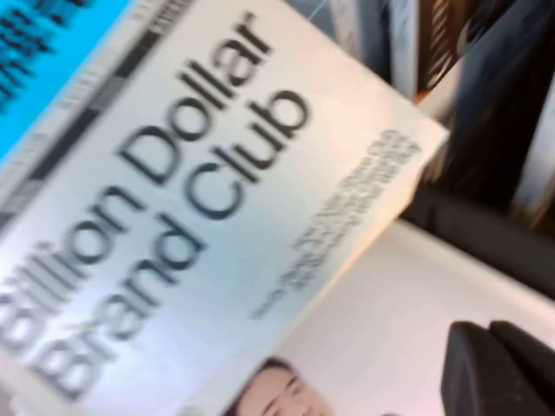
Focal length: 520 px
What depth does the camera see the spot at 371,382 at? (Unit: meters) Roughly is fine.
0.27 m
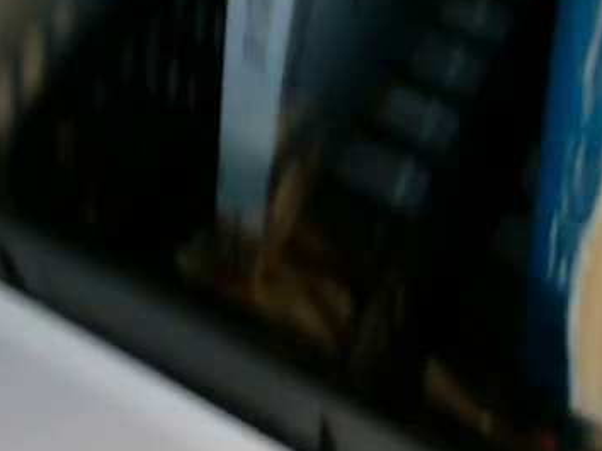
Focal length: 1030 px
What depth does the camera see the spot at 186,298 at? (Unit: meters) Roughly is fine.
0.22 m
